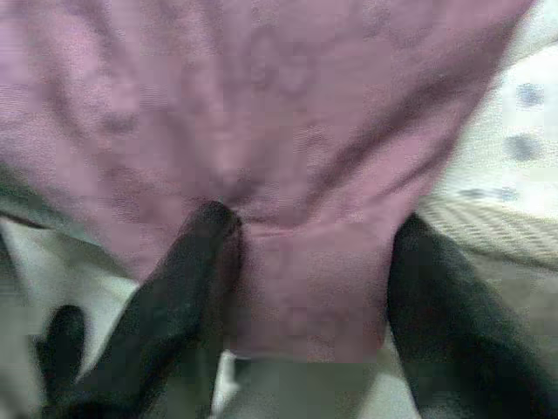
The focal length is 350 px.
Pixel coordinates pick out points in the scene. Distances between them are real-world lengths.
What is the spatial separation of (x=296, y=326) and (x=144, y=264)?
4.4 cm

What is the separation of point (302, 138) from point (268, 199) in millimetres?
17

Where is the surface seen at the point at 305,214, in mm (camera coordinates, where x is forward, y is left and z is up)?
(87, -6, -2)

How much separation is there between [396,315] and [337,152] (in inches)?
1.55

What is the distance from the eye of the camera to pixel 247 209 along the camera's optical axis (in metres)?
0.090

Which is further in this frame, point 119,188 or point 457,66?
point 119,188

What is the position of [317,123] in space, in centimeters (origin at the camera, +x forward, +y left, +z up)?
(8.0, -0.9, 1.9)

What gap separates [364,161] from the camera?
82mm

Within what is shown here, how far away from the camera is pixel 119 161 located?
3.63 inches

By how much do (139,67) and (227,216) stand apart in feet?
0.138

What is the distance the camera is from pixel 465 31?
6.9 cm

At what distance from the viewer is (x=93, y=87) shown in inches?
3.51

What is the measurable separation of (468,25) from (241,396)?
172 millimetres

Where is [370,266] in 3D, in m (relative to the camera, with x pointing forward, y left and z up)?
(0.082, -0.021, -0.014)

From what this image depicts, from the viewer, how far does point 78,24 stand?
0.288 feet

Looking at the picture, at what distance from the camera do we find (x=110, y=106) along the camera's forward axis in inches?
3.50

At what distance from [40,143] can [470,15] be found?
103 millimetres

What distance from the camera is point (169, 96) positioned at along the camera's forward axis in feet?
0.283

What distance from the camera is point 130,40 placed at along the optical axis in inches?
3.37
